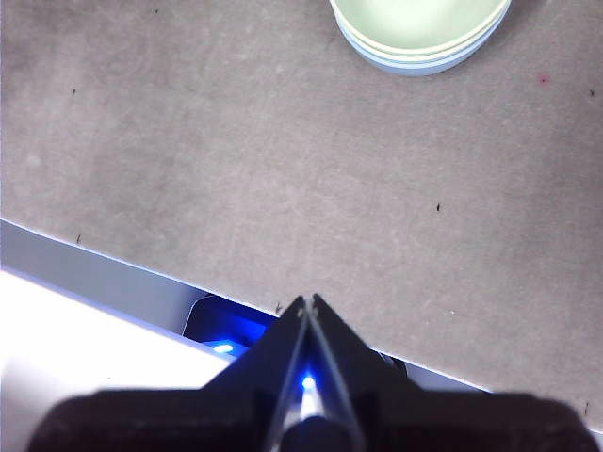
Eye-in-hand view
In camera coordinates, the spot at pixel (511, 338) has a depth of 33.3 centimeters.
Measured in 3D, the distance from the spot at pixel (499, 283) to the spot at pixel (283, 283) is 17.9 centimeters.
Comparing the spot at pixel (499, 283) with the spot at pixel (226, 381), the nearer to the camera is the spot at pixel (226, 381).
From the viewpoint of this photo, the spot at pixel (331, 303) is 36.7 centimeters away.
